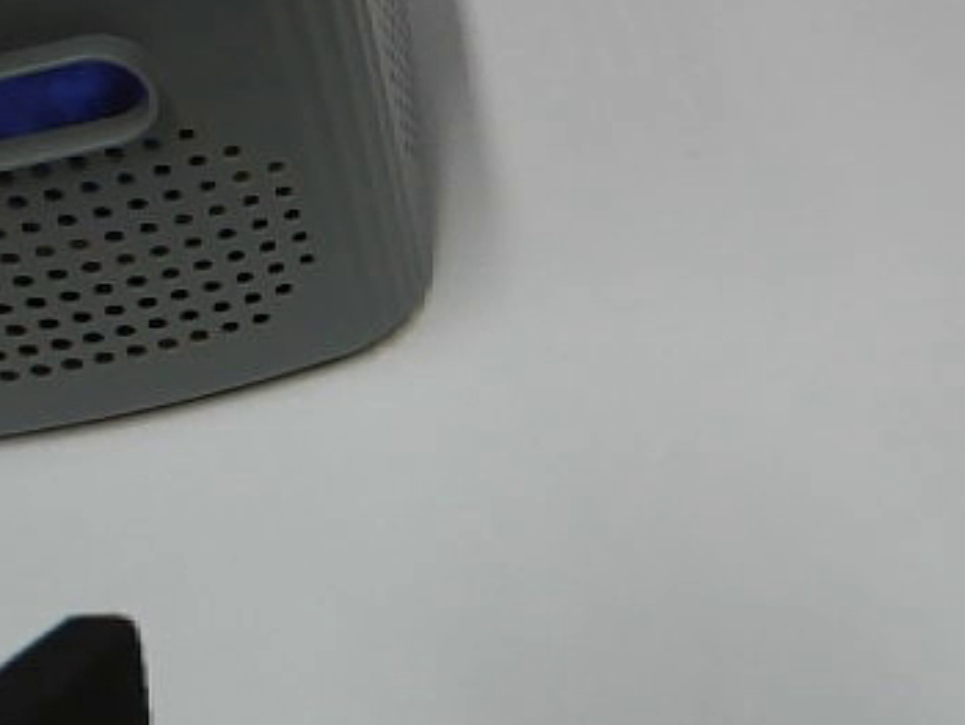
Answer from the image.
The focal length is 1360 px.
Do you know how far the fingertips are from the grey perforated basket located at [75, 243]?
13.0 inches.
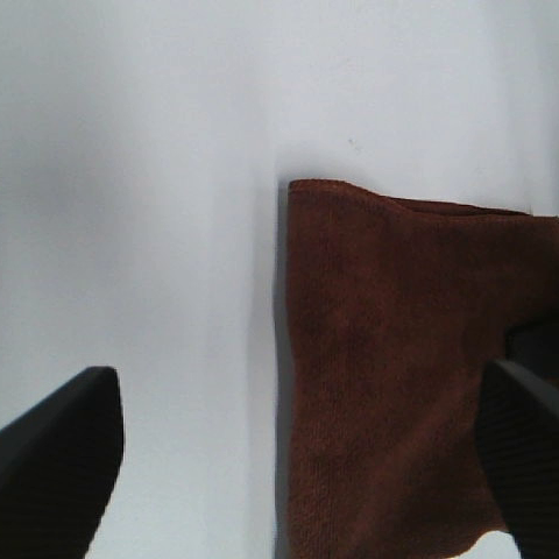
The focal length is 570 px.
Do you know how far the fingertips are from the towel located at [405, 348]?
6.0 inches.
